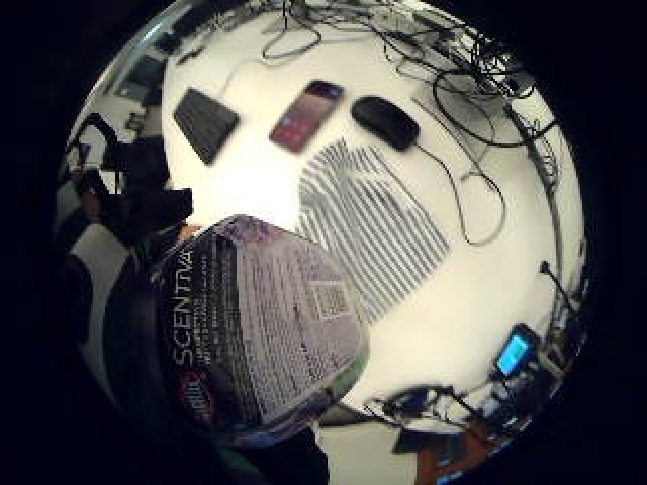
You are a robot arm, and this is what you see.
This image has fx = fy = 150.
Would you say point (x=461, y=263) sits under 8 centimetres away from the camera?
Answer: No
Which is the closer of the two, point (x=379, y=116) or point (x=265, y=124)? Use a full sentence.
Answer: Between point (x=379, y=116) and point (x=265, y=124), the lens is nearest to point (x=379, y=116).
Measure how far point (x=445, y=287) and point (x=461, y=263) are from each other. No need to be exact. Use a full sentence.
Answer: In the real scene, point (x=445, y=287) and point (x=461, y=263) are separated by 5 centimetres, point to point.
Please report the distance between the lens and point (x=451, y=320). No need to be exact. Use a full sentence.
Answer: Seen from the camera, point (x=451, y=320) lies at a depth of 21 centimetres.
